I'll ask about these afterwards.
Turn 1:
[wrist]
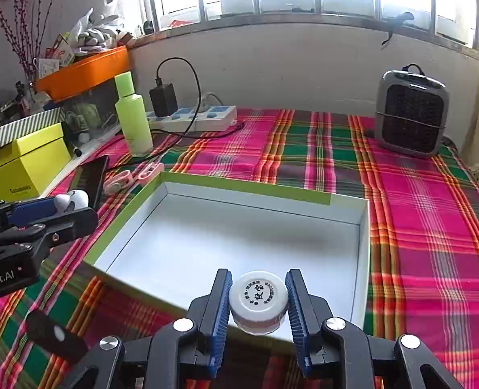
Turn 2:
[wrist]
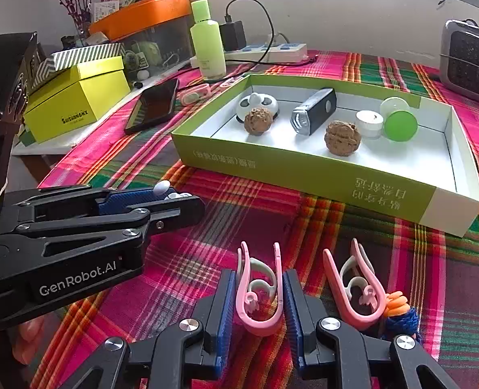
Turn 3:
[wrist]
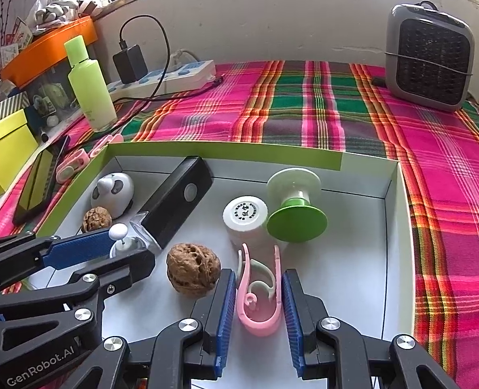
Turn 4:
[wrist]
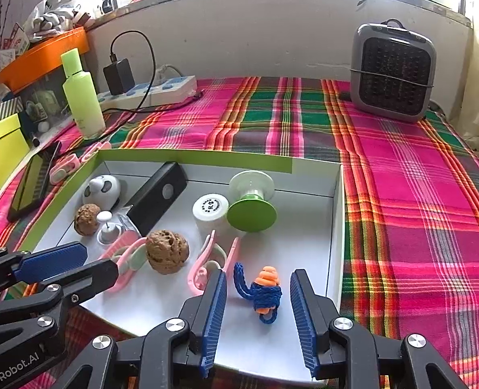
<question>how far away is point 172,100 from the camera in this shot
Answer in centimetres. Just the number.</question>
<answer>38.8</answer>
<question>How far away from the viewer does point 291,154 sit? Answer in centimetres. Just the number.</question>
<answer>24.5</answer>
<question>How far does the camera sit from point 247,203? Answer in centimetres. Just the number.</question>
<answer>15.8</answer>
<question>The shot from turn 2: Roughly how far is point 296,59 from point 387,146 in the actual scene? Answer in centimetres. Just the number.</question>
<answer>30.8</answer>
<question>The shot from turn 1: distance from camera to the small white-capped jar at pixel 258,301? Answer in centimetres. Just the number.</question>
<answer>9.9</answer>
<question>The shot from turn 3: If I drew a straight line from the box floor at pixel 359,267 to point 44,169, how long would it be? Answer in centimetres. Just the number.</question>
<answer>38.8</answer>
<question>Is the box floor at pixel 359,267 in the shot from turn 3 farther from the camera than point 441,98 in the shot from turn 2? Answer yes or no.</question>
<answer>No</answer>
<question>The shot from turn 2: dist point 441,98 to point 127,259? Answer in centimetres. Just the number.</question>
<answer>42.4</answer>
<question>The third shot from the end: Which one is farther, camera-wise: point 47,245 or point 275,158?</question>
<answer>point 275,158</answer>
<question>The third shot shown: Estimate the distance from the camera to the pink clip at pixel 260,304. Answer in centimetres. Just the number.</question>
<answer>11.1</answer>
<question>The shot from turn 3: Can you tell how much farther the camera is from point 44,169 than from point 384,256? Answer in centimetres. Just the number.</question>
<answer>15.0</answer>
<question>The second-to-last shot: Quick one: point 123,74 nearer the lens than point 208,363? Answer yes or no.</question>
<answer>No</answer>
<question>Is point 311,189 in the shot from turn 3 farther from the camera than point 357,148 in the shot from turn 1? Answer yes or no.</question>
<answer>No</answer>
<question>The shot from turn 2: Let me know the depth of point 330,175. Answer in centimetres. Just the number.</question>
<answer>15.1</answer>
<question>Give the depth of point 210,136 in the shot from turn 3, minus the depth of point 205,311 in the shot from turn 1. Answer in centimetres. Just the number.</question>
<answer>16.1</answer>
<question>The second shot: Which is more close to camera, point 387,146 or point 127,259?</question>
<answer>point 127,259</answer>
